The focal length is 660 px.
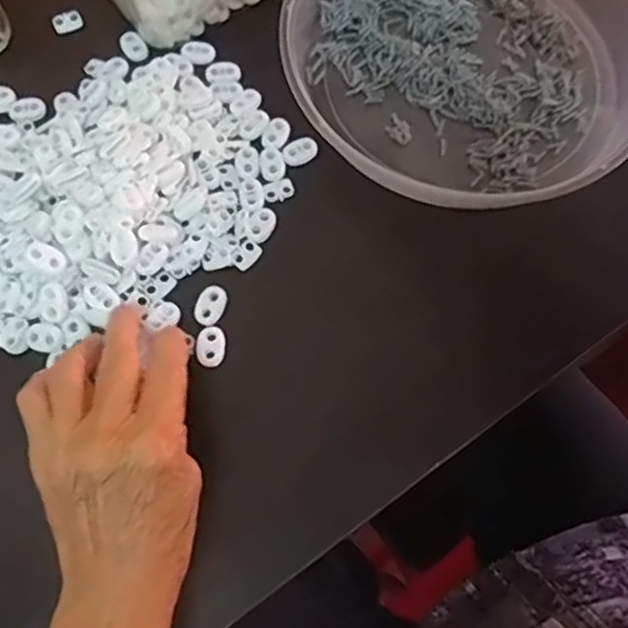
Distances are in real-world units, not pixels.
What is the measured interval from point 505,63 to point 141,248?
0.273 m

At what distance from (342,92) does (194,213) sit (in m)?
0.130

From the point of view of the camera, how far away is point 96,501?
284 millimetres

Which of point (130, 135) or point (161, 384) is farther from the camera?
point (130, 135)

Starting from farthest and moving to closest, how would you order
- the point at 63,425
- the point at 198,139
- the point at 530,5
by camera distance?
1. the point at 530,5
2. the point at 198,139
3. the point at 63,425

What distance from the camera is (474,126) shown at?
1.407 ft

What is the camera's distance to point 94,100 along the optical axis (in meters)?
0.421

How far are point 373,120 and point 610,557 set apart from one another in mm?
314

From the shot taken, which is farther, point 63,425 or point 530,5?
point 530,5

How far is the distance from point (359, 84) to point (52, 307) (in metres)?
0.240

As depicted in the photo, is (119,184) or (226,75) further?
(226,75)

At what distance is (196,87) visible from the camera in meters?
0.427

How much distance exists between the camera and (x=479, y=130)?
427 mm

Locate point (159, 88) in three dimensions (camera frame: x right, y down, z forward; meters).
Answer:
(-0.097, -0.143, 0.419)

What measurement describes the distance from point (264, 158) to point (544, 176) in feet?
0.573

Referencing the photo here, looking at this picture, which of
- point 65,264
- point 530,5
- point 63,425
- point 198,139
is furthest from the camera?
point 530,5

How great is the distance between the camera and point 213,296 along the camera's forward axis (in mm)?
379

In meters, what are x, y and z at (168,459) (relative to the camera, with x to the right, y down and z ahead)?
(-0.063, 0.063, 0.289)

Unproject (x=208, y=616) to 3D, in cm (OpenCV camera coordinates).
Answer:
(-5.2, 14.8, 32.5)

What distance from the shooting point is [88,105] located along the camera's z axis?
421mm

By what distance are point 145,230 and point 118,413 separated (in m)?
0.129

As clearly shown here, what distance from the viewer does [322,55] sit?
445mm

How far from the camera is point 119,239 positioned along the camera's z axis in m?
0.374
